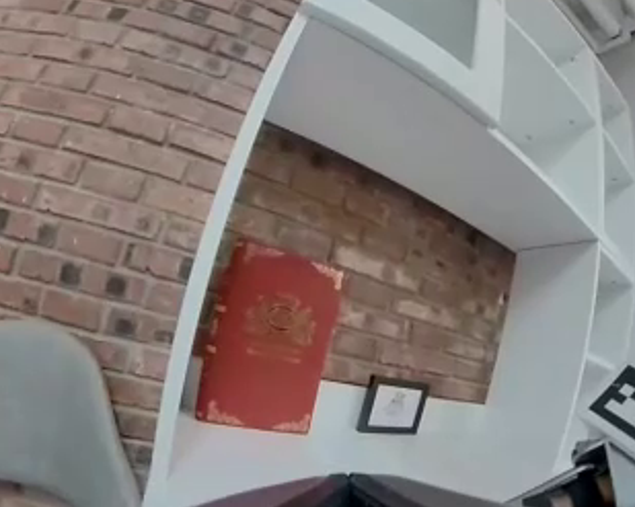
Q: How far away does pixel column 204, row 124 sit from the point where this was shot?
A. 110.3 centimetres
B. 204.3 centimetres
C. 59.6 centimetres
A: C
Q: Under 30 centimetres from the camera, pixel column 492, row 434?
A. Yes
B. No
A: B
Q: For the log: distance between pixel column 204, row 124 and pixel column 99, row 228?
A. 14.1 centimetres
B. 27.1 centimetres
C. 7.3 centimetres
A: B
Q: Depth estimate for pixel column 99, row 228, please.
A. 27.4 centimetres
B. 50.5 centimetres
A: B
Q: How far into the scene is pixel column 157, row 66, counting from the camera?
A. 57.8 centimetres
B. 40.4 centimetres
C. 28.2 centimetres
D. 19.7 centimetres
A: A
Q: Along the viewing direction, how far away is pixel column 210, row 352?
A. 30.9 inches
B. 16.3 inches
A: B
